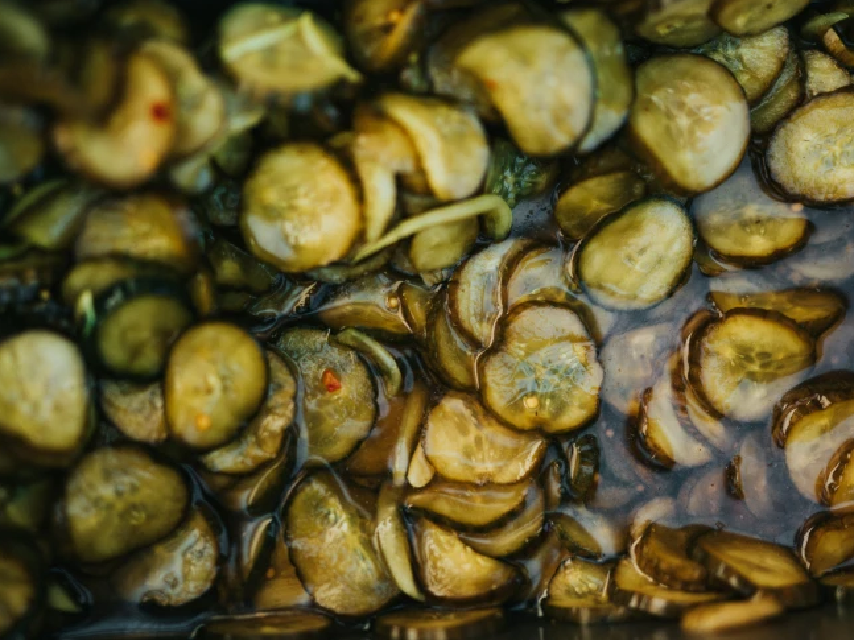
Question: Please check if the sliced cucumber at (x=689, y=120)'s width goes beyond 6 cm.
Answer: No

